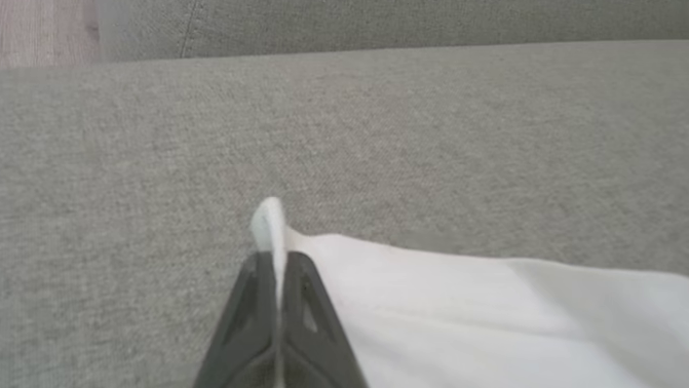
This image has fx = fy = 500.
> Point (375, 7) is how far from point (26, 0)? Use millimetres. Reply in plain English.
About 668 mm apart.
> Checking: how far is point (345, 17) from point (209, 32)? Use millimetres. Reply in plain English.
Approximately 82 mm.
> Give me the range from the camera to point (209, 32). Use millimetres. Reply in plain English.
Point (209, 32) sits about 297 mm away.
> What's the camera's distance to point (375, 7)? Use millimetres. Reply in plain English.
Maybe 320 mm.
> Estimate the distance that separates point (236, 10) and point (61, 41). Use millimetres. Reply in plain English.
Around 531 mm, point to point.
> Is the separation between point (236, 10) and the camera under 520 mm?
Yes.
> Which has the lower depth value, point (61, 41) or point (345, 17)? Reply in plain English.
That would be point (345, 17).
